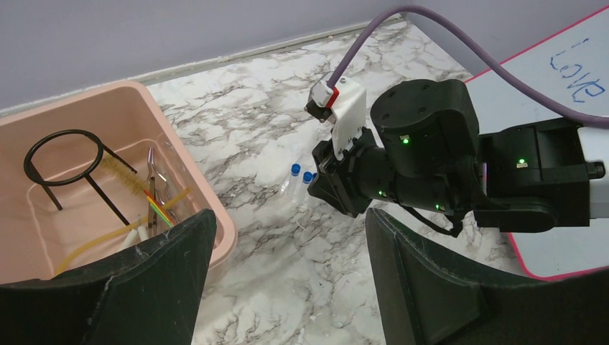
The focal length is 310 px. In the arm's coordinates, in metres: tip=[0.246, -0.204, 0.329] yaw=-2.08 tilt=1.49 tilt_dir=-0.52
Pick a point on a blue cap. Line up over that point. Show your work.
Blue cap: pixel (294, 165)
Spot straight below the gripper: (272, 329)
Offset right in the image ~ 0.020 m
Offset up in the image ~ 0.199 m
Image right, in the arm's axes = (cos(yaw), sin(yaw)) = (cos(-2.08), sin(-2.08)) = (-0.487, -0.873)
Image up, in the arm's axes = (-sin(yaw), cos(yaw)) = (0.873, -0.487)
Move = offset right * image right + offset up * image up = 0.020 * (-0.487, -0.873) + 0.199 * (0.873, -0.487) = (0.164, -0.114) m
Target = tip + move = (0.246, -0.204) + (0.164, -0.114) = (0.410, -0.318) m
Length of the move = sqrt(0.164**2 + (-0.114)**2) = 0.200 m
Lined up before moving (within 0.02 m)? 0.200 >= 0.02, so no
